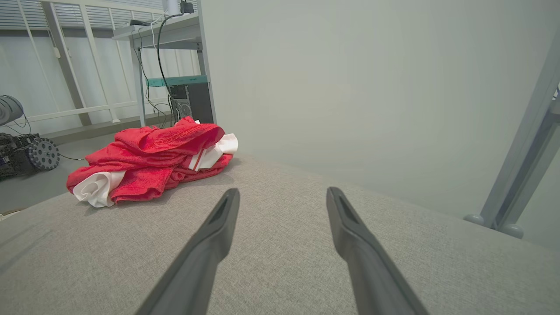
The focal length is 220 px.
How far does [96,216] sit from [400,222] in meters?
0.414

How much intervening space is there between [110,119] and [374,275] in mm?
2926

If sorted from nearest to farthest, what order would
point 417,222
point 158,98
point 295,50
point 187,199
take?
1. point 417,222
2. point 187,199
3. point 295,50
4. point 158,98

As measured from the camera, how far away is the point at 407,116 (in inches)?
20.42

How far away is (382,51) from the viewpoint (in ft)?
1.650

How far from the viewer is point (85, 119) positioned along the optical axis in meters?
2.089

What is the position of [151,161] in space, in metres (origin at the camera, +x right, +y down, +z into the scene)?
(-0.194, -0.021, 0.325)

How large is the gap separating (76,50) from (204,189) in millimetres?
2541

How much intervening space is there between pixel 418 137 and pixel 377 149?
0.100 metres

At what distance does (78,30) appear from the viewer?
1.827 meters

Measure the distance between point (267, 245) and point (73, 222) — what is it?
28.3 centimetres

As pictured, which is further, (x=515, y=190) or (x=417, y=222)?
(x=515, y=190)

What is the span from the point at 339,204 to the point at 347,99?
572 millimetres

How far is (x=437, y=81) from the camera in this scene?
45.9cm

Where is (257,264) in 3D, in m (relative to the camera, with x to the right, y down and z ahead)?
(-0.022, 0.087, 0.211)

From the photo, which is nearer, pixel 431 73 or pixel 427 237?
pixel 427 237

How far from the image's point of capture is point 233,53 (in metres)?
0.775

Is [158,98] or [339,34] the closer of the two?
[339,34]

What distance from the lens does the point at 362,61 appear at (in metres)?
0.537

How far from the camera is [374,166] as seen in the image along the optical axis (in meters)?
0.609

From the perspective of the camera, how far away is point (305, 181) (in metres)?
0.390

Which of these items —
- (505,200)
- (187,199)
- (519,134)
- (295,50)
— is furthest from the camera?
(295,50)

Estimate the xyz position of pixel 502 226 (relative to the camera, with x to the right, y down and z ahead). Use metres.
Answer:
(0.519, 0.120, 0.479)
